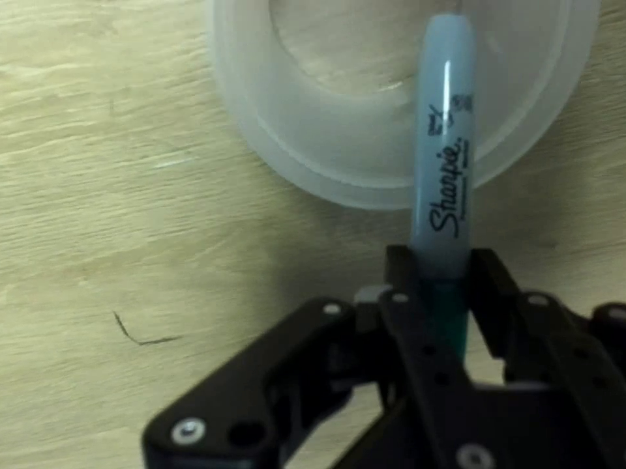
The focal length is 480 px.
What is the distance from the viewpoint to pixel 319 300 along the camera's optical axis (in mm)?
121

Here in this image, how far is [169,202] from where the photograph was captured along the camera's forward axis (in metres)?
0.24

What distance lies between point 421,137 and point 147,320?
0.20m

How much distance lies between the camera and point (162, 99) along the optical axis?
221 mm

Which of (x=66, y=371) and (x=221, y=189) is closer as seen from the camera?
(x=221, y=189)

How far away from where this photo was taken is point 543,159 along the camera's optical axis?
0.24 meters

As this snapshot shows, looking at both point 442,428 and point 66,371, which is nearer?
point 442,428

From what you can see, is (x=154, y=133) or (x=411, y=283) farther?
(x=154, y=133)

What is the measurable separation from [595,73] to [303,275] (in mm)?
180

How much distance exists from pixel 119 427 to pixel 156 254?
13.6cm

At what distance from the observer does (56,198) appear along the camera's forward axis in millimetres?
242

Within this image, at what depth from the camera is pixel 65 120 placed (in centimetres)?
22.5

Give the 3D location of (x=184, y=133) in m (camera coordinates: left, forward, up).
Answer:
(0.060, 0.228, 0.047)

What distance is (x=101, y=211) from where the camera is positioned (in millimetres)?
246

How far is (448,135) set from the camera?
0.15 metres

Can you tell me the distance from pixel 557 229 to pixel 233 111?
19.9 cm

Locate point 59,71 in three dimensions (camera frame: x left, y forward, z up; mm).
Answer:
(109, 215, 70)

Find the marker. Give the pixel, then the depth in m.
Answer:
(445, 147), 0.152 m
